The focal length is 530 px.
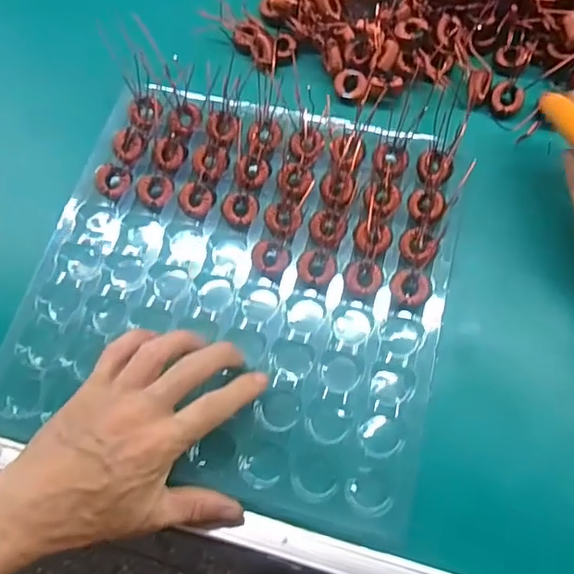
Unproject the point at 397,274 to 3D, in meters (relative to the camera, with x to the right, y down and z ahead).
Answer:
(0.079, -0.009, 0.371)

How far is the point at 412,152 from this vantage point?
0.404 m

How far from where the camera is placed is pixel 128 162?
1.376 ft

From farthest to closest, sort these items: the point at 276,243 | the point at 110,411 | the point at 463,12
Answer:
the point at 463,12 → the point at 276,243 → the point at 110,411

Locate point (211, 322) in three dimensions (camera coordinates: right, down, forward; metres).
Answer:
(-0.051, 0.025, 0.372)

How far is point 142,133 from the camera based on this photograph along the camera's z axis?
1.399 ft

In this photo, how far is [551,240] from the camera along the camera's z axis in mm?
394

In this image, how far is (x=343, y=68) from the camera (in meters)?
0.442

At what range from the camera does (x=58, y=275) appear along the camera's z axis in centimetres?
39.1

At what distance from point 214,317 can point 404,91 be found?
0.255m

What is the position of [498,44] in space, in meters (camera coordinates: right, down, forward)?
(0.180, -0.205, 0.439)

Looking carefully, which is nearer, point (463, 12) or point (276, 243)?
point (276, 243)

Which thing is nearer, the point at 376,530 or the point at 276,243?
the point at 376,530

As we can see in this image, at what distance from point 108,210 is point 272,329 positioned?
161 mm

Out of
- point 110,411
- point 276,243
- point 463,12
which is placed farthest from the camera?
point 463,12

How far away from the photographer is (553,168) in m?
0.405

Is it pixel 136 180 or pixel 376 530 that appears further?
pixel 136 180

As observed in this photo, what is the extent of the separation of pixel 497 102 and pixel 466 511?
0.314m

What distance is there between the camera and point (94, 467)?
0.981ft

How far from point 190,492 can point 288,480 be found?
0.059 m

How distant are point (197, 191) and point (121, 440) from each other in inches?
7.50

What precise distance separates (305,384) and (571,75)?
0.333 m

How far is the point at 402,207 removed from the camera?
1.281ft
